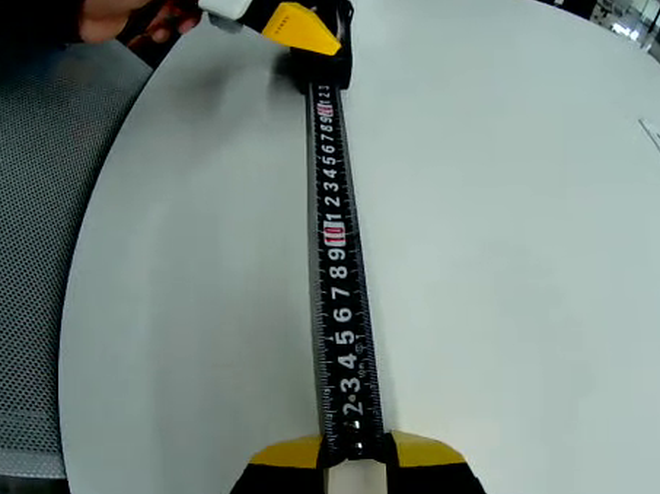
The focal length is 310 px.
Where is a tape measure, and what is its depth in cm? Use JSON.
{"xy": [344, 344], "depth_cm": 12.3}
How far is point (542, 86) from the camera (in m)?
0.206
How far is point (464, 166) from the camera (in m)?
0.171
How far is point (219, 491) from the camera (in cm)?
11.9
